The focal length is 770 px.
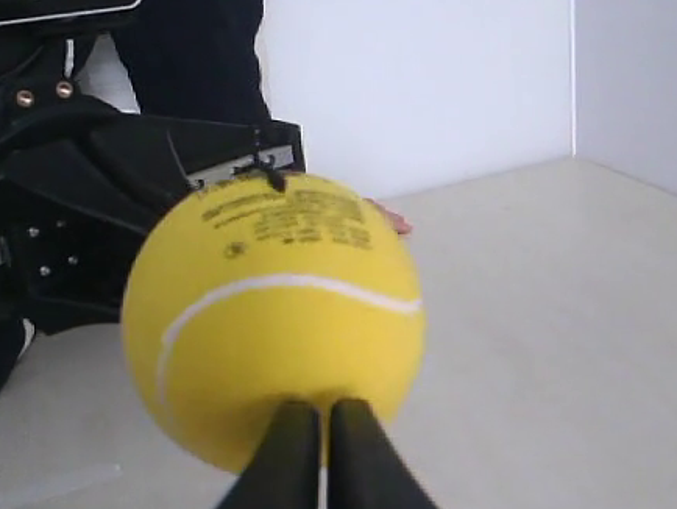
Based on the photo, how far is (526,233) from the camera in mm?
812

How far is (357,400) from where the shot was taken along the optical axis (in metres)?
0.116

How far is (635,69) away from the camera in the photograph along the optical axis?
85.9 cm

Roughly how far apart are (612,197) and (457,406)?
43.4 cm

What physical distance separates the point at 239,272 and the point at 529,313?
56.4cm

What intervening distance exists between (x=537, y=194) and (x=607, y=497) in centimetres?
52.4

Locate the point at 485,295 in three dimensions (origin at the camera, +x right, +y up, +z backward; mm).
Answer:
(133, -37, -694)

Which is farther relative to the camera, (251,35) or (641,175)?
(641,175)

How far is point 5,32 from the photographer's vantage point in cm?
22.6

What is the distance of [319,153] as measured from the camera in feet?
2.972

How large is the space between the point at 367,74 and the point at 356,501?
834mm

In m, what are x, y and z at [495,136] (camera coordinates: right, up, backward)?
(0.197, 0.149, -0.970)

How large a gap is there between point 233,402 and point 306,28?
0.775m

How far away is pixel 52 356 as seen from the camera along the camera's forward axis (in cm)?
70.9

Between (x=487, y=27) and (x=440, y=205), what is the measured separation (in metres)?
0.216

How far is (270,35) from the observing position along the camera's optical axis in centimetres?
83.5

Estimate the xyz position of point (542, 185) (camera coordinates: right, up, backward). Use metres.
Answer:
(0.248, 0.085, -0.940)

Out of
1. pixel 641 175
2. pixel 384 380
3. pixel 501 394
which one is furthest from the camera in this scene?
pixel 641 175

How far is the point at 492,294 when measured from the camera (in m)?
0.696

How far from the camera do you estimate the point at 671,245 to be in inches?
28.97

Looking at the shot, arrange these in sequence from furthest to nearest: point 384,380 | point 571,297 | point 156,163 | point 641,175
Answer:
1. point 641,175
2. point 571,297
3. point 156,163
4. point 384,380

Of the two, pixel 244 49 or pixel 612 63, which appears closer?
pixel 244 49

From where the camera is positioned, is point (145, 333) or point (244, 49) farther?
point (244, 49)
